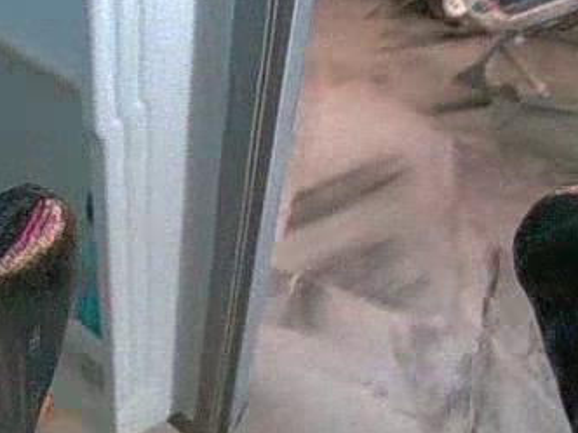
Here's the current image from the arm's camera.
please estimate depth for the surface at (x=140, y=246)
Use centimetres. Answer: 45.3 centimetres
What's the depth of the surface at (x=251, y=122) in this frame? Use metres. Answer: 0.423 metres
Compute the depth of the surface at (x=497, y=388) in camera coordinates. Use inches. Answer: 42.7 inches
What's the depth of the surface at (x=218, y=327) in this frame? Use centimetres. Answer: 54.1 centimetres
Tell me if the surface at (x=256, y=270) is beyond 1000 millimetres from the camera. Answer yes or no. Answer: No
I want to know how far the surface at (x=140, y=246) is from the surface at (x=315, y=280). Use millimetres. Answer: 760 millimetres
